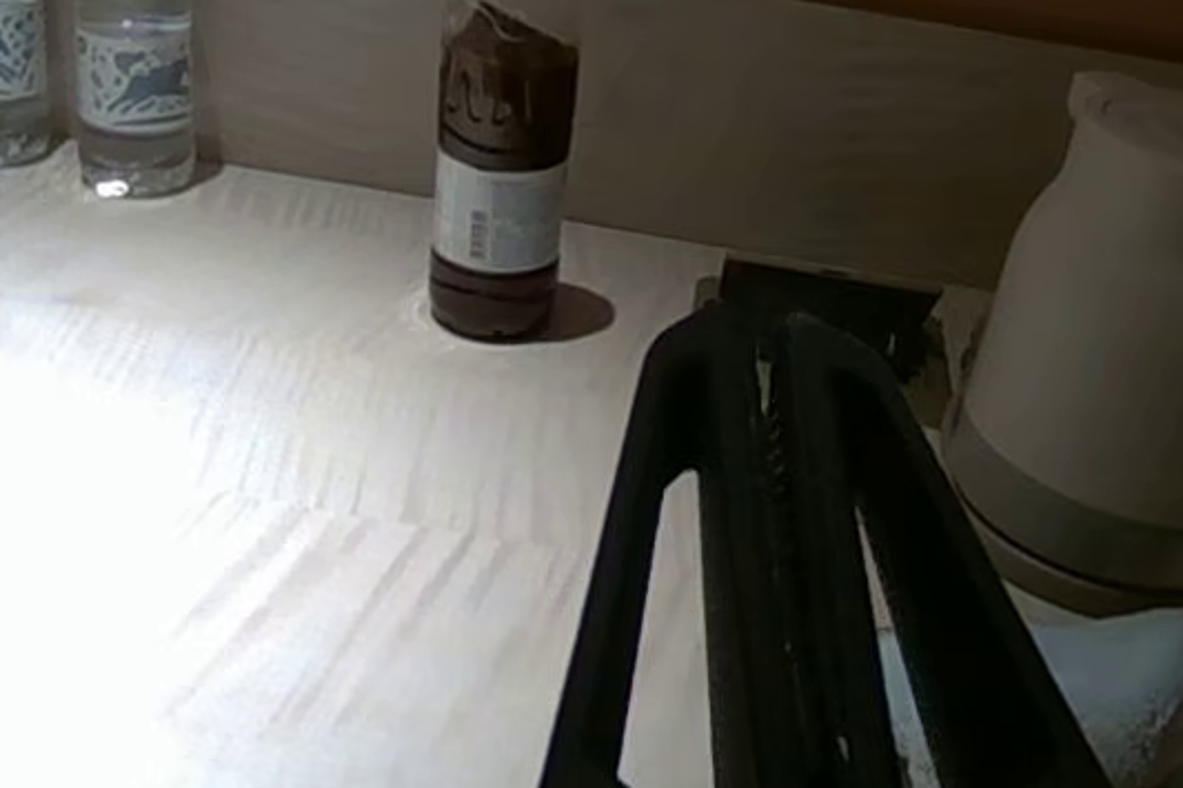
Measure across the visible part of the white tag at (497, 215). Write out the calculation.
Physical size ~ 5.9 cm
Edges: (435, 209), (559, 221)
Size in pixels = sqrt((559 - 435)**2 + (221 - 209)**2) = 125 px
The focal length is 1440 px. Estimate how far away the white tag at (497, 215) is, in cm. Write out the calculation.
Distance = focal length * physical size / size in pixels = 1440 * 5.9 / 125 = 68.0 cm
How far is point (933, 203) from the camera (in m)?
0.813
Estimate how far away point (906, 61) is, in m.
0.777
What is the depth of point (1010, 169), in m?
0.799
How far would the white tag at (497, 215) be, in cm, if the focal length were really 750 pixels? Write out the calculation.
Distance = focal length * physical size / size in pixels = 750 * 5.9 / 125 = 35.4 cm
